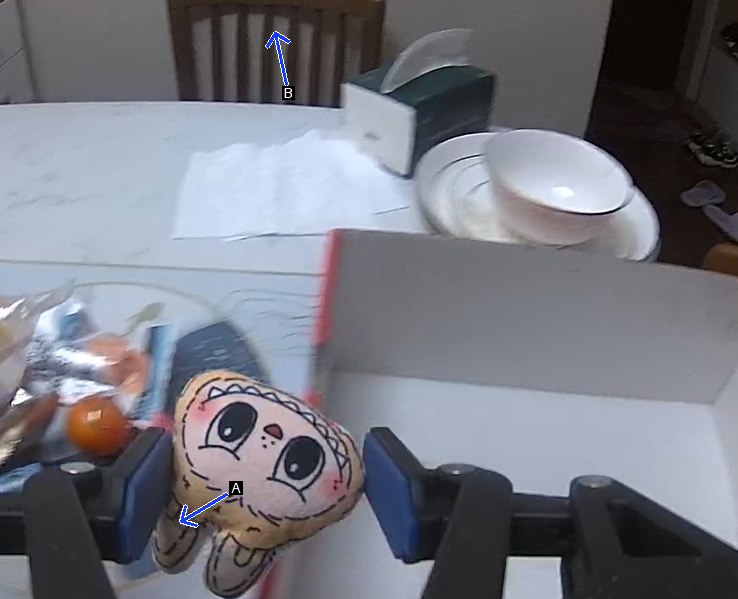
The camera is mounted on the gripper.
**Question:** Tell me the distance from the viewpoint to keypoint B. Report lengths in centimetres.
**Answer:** 122.6

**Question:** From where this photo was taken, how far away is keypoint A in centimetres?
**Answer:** 13.3

